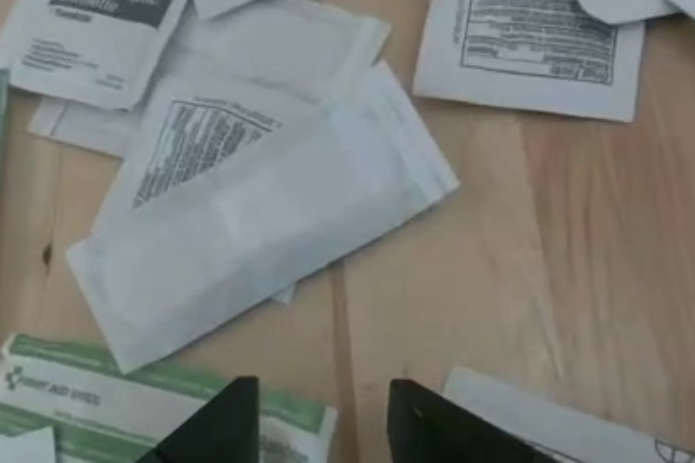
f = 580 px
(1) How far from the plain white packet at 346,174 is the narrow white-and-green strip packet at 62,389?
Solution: 8.1 centimetres
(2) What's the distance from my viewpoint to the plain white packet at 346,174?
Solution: 13.1 centimetres
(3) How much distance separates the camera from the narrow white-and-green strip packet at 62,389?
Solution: 13.4 centimetres
